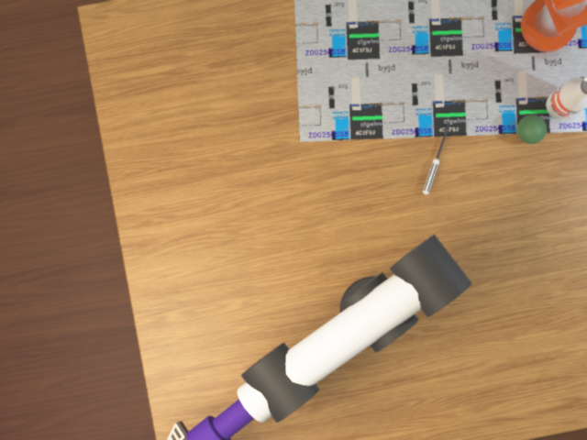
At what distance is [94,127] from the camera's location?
3.01 metres

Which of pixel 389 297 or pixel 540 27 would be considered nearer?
pixel 389 297

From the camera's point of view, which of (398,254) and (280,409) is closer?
(280,409)

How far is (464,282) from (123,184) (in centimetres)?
72.4

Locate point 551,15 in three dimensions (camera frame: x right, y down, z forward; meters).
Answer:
(0.470, -0.373, 2.048)

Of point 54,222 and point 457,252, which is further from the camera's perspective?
point 54,222

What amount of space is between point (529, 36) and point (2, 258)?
1.54 metres

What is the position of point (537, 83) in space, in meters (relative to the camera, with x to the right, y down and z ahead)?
(0.486, -0.271, 2.235)

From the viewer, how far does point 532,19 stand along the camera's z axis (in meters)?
2.21

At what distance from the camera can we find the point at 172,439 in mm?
2075

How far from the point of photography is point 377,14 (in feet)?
7.37

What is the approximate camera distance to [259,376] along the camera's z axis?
6.532ft

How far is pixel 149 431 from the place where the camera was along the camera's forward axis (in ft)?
9.72

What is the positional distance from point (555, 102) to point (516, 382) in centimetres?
55.1

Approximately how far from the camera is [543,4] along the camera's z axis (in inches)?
86.95

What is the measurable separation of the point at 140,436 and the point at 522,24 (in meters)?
1.48

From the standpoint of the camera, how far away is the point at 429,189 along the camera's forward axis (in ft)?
7.27

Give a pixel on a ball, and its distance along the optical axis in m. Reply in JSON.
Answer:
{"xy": [531, 129], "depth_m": 2.174}
